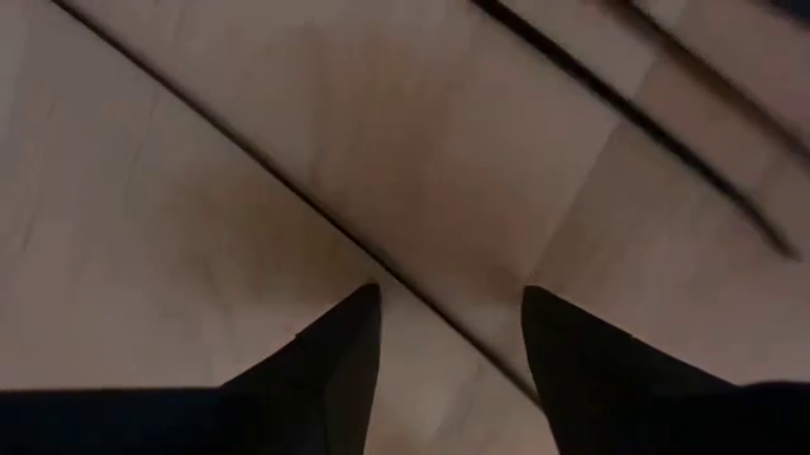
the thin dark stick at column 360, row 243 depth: 4.2 inches
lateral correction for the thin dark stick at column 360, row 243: 0.9 inches to the left
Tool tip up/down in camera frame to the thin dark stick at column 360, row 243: up
